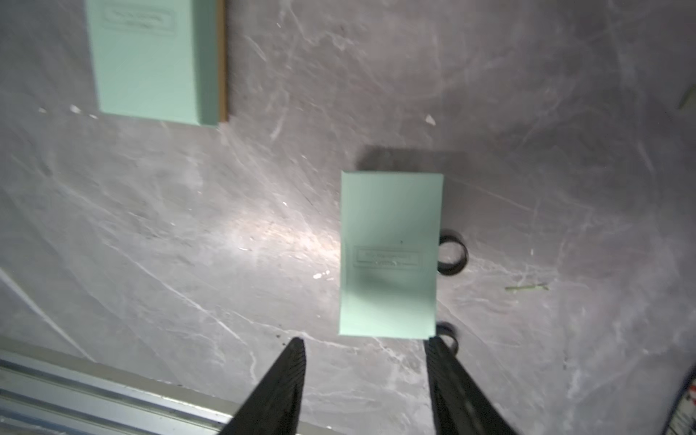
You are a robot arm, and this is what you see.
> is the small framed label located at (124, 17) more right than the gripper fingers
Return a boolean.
False
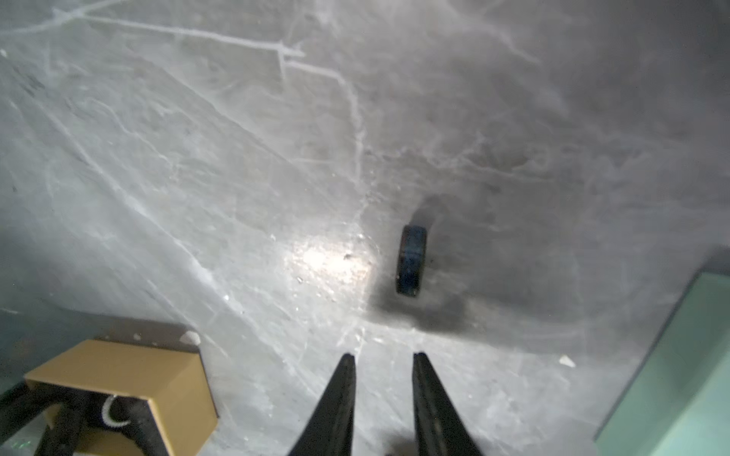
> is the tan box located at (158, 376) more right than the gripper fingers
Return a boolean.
False
